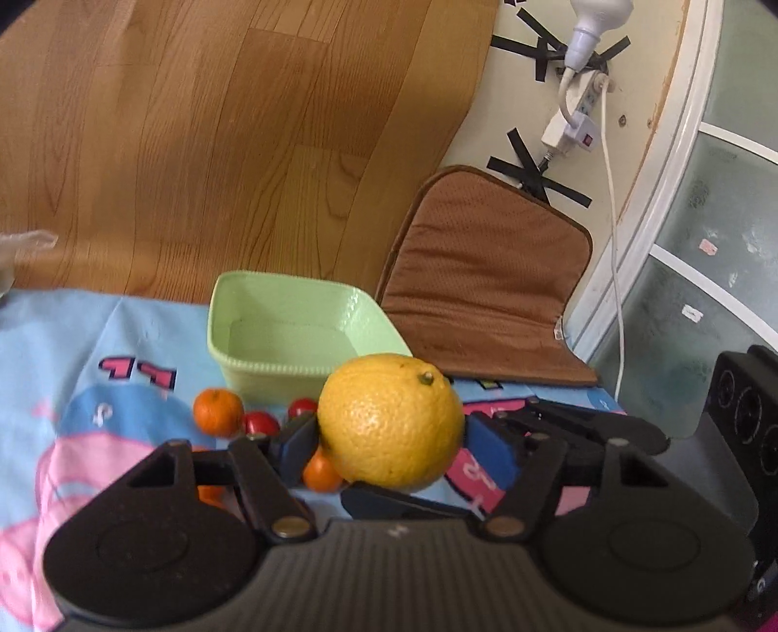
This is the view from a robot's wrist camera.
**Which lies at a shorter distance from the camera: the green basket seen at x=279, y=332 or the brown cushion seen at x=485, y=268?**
the green basket

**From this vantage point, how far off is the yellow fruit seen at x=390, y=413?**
12.1 cm

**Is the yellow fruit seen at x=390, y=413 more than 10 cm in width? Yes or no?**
no

